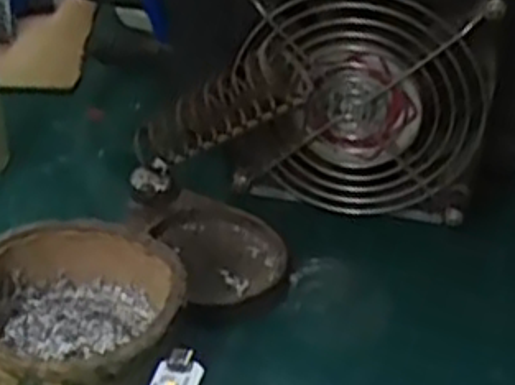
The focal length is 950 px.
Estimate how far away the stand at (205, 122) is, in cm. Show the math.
Endpoints: (259, 49), (227, 307)
Physical size ≈ 11.2 cm
Size in pixels = sqrt((259 - 227)^2 + (307 - 49)^2) = 260 px
Distance = focal length * physical size / size in pixels = 950 * 11.2 / 260 = 40.9 cm
